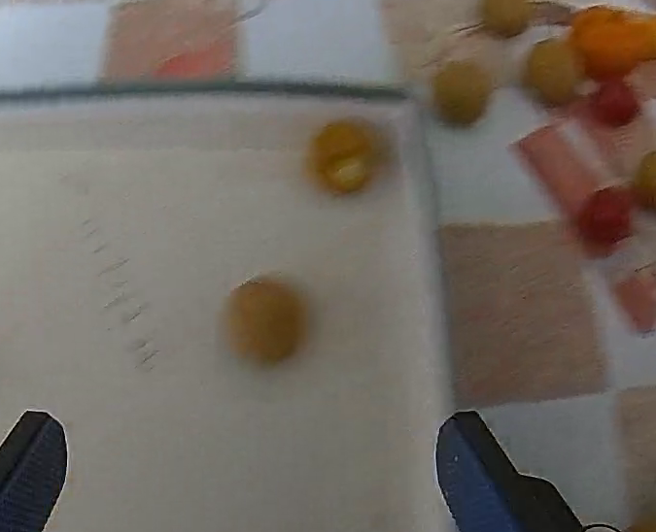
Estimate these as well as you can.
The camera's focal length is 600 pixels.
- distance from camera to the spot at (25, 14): 25 centimeters
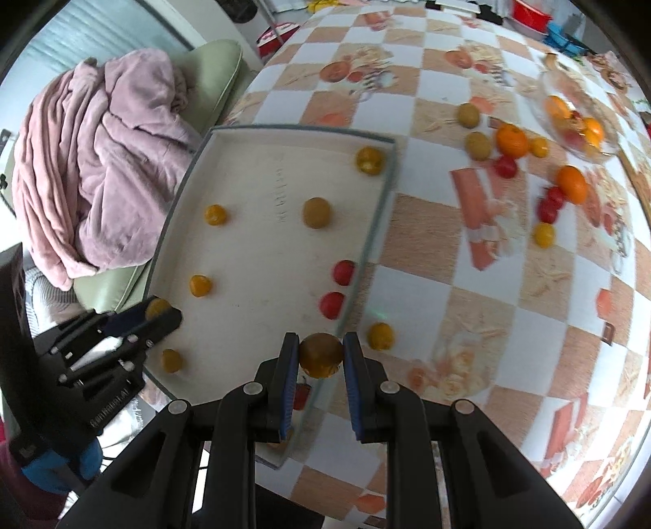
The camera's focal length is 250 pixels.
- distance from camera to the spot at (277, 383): 8 centimeters
